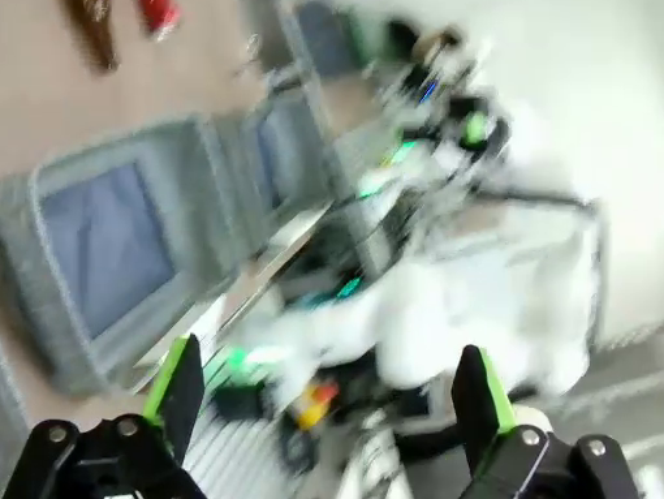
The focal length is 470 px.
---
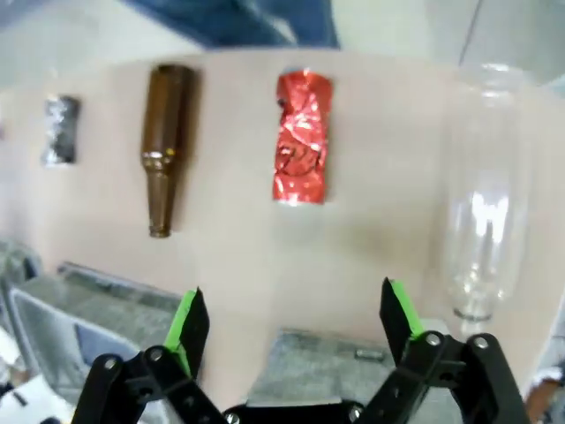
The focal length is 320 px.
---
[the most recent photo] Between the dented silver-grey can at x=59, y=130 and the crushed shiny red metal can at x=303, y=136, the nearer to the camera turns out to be the crushed shiny red metal can.
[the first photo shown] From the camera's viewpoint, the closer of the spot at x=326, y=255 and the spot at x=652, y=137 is the spot at x=326, y=255.
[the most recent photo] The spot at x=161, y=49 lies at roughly 1.2 meters from the camera.
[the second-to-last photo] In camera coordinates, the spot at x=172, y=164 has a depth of 0.6 meters.
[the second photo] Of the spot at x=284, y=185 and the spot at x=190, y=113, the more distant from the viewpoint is the spot at x=190, y=113.
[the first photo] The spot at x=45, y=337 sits 0.4 meters from the camera.
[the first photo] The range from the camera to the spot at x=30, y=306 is 0.3 meters.
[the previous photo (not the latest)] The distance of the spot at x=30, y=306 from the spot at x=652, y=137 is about 3.6 meters.
